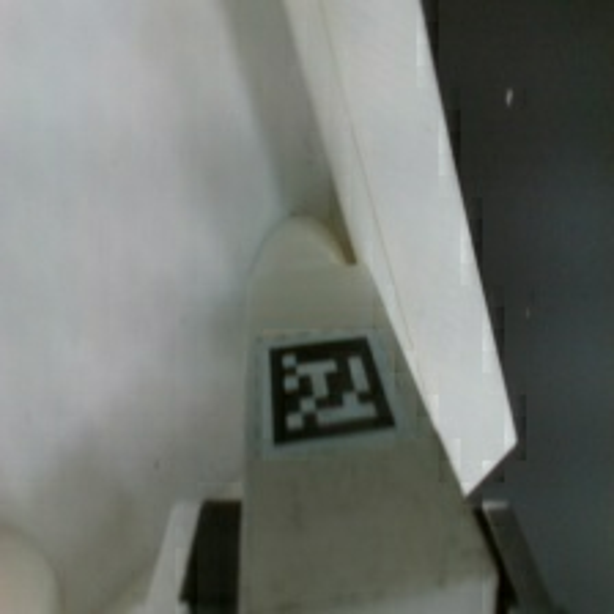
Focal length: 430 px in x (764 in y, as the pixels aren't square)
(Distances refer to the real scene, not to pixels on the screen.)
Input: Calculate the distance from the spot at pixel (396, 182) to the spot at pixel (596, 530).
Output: 133 mm
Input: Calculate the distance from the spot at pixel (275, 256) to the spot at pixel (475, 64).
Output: 69 mm
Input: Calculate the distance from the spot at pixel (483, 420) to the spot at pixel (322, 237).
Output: 54 mm
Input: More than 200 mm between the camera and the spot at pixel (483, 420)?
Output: no
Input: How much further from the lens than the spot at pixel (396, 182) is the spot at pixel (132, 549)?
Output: 41 mm
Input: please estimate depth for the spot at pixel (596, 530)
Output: 172 mm
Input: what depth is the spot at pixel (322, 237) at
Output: 124 mm
